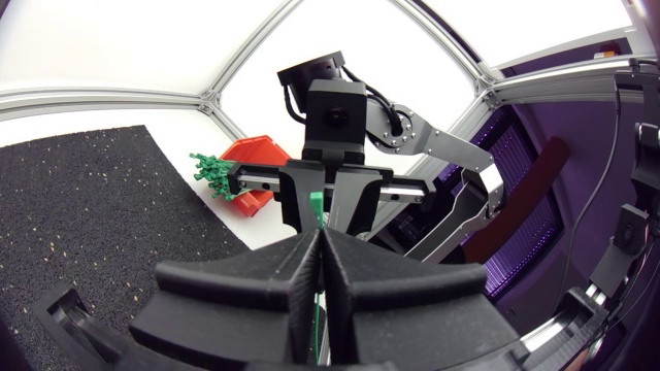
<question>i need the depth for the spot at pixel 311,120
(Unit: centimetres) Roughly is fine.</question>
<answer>About 17 centimetres.</answer>
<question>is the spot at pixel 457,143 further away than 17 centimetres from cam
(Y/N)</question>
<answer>Y.</answer>
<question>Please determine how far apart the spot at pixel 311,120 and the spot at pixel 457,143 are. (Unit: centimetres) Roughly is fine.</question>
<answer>About 22 centimetres.</answer>
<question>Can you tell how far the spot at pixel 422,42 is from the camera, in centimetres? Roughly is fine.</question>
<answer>About 65 centimetres.</answer>
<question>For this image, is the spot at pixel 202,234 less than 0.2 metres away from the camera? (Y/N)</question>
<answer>N.</answer>
